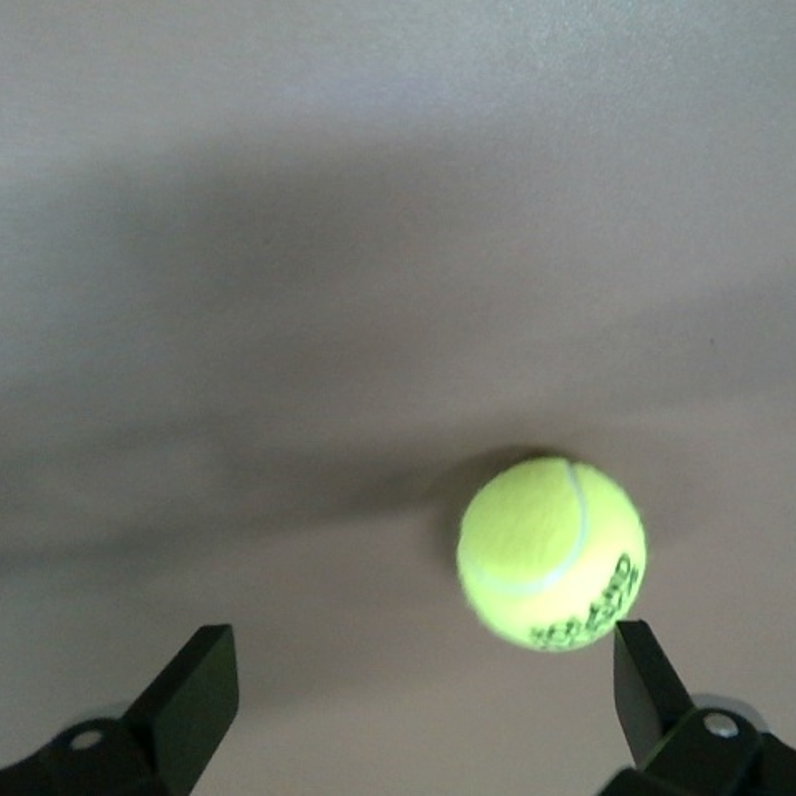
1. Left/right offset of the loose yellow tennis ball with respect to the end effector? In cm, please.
3.9 centimetres right.
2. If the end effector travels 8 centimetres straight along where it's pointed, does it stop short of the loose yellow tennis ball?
No.
